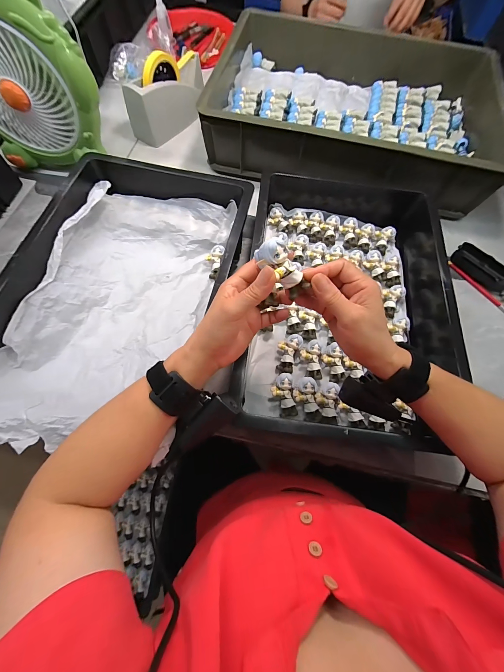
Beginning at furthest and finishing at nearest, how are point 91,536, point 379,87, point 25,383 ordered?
1. point 379,87
2. point 25,383
3. point 91,536

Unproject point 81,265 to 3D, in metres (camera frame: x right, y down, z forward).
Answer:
(-0.271, -0.112, 0.415)

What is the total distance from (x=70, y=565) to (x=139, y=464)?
0.078 meters

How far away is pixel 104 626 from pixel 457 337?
0.458 m

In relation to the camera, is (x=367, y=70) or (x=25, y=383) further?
(x=367, y=70)

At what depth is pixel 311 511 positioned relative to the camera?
255 mm

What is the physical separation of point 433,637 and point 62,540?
254mm

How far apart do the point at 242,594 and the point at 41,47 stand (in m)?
0.688

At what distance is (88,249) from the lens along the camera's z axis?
1.409 feet

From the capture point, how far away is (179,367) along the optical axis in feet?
0.809

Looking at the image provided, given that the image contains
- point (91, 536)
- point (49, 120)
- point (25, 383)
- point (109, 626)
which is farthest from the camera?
point (49, 120)

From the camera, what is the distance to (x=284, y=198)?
19.57 inches

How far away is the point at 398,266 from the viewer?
0.465 meters

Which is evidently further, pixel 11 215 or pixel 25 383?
pixel 11 215

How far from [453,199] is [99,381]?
69.4 centimetres

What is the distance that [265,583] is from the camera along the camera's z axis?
0.199 m

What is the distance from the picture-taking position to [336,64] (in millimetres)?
621

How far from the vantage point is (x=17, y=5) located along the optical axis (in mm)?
342

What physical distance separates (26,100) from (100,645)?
0.677 m

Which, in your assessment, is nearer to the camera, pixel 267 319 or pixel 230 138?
pixel 267 319

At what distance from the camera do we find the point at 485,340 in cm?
43.6

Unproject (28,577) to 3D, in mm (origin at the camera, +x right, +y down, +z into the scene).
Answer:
(-153, 165, 179)

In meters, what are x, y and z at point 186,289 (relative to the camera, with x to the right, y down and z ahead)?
(-0.110, -0.079, 0.437)
